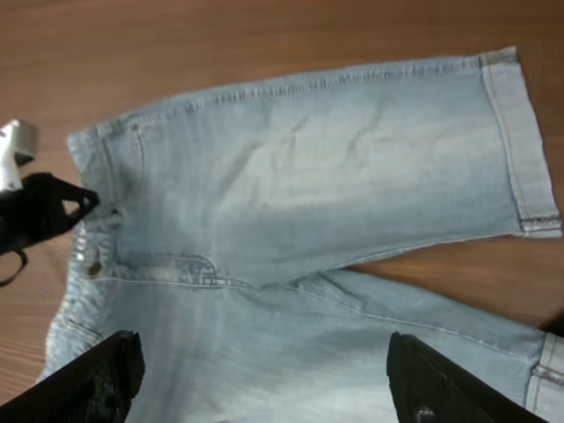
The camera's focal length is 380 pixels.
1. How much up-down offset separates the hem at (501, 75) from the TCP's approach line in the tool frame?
1.4 in up
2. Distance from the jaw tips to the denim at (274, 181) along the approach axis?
13.4 in
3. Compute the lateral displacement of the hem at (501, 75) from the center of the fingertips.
9.8 in right
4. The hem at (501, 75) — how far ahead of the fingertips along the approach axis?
13.9 in
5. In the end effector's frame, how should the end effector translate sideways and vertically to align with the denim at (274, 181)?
0.4 in right, 3.2 in down
